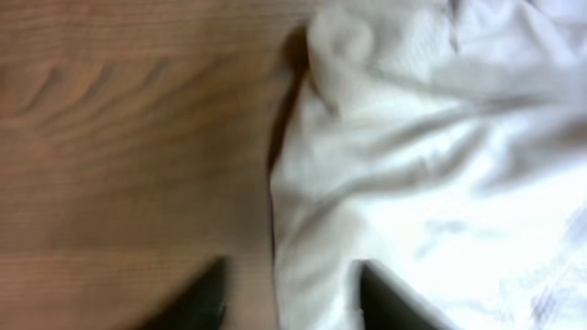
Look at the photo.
The left-right offset of the fabric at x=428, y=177 with respect to the end effector is 8.6cm right.
In the gripper's forward direction, the gap from the tips to the fabric measures 9.5cm.
